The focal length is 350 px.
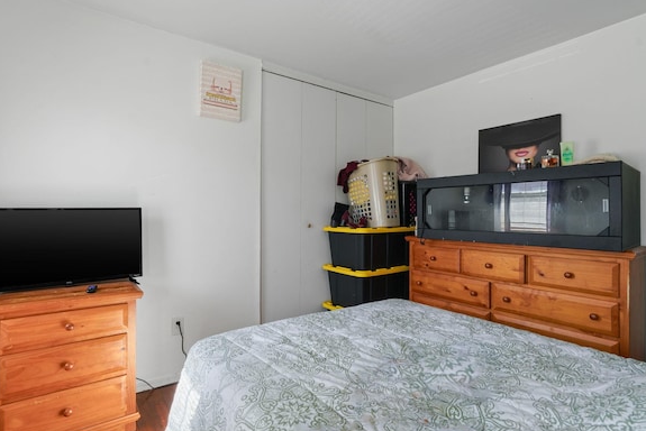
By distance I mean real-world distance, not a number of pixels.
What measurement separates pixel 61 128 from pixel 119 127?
30 cm

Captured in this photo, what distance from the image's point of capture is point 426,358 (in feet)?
4.14

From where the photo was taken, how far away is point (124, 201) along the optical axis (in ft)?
7.64

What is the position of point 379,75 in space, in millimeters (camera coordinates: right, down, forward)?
(511, -1262, 3156)

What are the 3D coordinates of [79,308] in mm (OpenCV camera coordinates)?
(-1224, 467, 1813)

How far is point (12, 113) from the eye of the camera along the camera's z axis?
202 centimetres

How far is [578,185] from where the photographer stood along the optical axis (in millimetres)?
2048

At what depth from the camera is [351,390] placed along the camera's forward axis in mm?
1040

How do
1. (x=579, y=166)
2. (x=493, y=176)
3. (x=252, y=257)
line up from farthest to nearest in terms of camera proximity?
1. (x=252, y=257)
2. (x=493, y=176)
3. (x=579, y=166)

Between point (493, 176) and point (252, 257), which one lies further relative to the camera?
point (252, 257)

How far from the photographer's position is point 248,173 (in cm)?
284

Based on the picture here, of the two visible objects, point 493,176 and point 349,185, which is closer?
point 493,176

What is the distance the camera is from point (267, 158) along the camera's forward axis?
298 centimetres

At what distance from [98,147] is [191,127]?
1.98ft

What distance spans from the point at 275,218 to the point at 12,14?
2.02m

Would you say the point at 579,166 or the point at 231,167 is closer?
the point at 579,166

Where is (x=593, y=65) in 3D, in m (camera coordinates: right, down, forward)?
(1.86, -1.03, 2.34)

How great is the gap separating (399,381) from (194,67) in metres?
2.47

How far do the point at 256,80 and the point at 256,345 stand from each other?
7.21 ft

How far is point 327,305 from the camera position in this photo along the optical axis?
3.26 metres

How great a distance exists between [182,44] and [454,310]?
9.03 feet

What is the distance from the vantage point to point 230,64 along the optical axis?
9.01 feet

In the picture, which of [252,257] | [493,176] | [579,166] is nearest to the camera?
[579,166]
